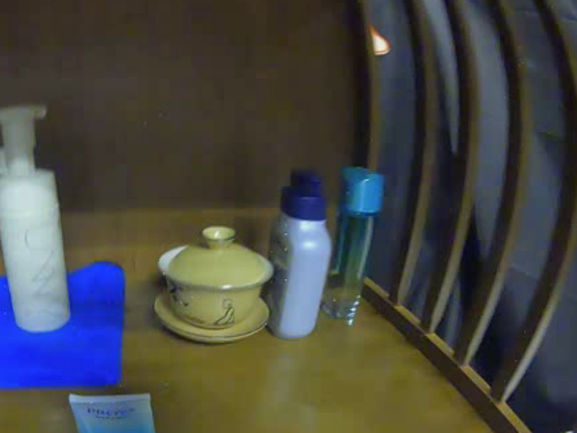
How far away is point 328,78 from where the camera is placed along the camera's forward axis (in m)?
0.419

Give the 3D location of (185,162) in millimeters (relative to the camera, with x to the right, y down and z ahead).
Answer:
(-88, -55, 386)

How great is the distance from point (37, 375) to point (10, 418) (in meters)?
0.040

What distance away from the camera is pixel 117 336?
0.271 meters

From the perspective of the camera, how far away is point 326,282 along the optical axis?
15.14 inches

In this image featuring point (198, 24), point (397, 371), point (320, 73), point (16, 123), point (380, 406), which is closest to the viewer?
point (16, 123)

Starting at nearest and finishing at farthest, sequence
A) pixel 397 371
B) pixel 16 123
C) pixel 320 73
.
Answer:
pixel 16 123 → pixel 397 371 → pixel 320 73

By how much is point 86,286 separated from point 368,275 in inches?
10.64

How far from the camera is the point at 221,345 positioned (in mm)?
308

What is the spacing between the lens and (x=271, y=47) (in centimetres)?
38.9

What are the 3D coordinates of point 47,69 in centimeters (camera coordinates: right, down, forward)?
(-17.7, -15.2, 31.5)

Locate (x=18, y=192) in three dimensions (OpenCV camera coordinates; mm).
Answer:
(-164, -24, 240)

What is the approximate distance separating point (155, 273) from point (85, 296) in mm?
97

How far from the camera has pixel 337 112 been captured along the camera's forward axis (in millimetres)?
432

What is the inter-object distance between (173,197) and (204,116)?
89mm

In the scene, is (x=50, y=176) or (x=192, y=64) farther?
(x=192, y=64)

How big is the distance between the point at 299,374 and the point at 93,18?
13.98 inches

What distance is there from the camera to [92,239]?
0.369 m

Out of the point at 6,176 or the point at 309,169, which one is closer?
the point at 6,176

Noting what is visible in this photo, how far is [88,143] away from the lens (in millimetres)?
346

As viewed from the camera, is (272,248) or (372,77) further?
(372,77)

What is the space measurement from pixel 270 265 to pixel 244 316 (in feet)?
0.162

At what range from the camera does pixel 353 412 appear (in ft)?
0.850
